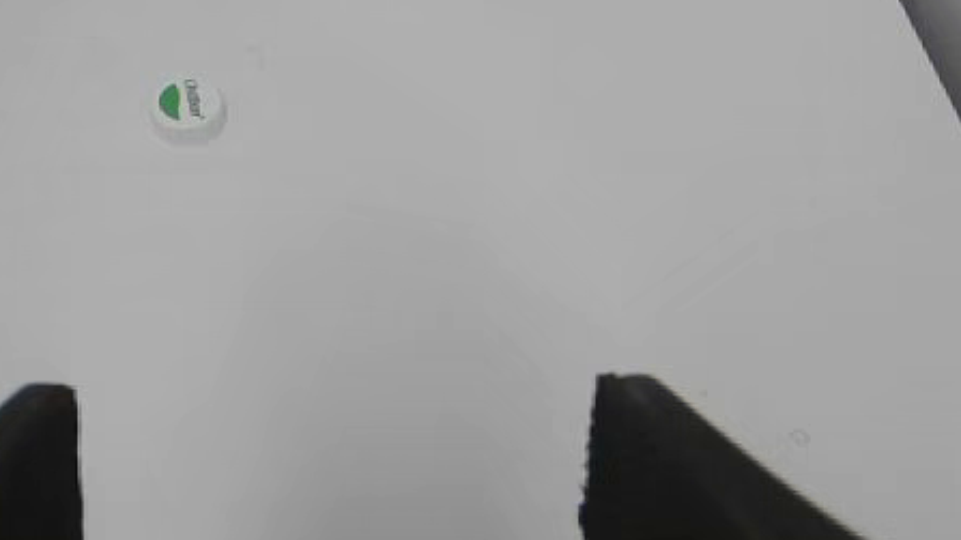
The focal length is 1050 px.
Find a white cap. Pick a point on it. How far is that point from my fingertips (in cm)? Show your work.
Where the fingertips would meet: at (340, 459), depth ≈ 12.1 cm
White cap: at (185, 106), depth ≈ 44.9 cm
Forward = object depth - fingertip depth = 44.9 - 12.1 = 32.8 cm
Right of the fingertips ≈ -6.9 cm
Down from the fingertips ≈ -8.2 cm
Total distance = sqrt(forward^2 + right^2 + down^2) = sqrt(32.8^2 + (-6.9)^2 + (-8.2)^2) = 34.5 cm
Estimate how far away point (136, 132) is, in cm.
45.0
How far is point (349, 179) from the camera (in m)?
0.44
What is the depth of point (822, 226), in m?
0.44
